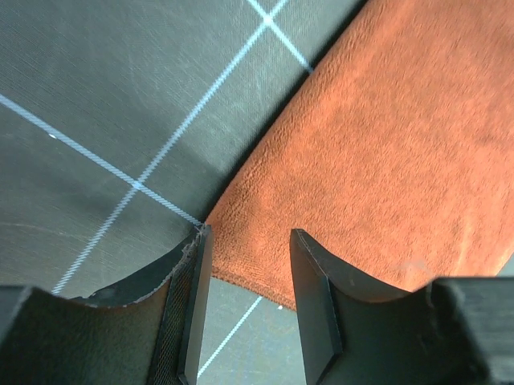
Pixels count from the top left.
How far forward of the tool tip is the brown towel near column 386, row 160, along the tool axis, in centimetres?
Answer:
about 7.2 cm
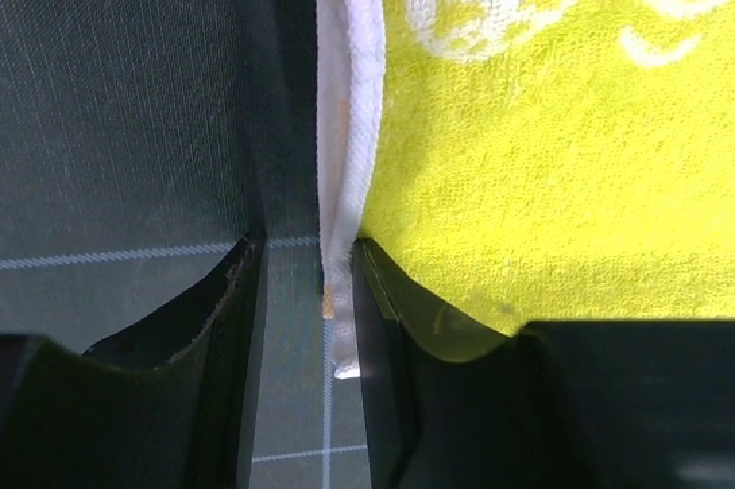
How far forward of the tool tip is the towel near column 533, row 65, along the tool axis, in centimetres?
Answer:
about 1.3 cm
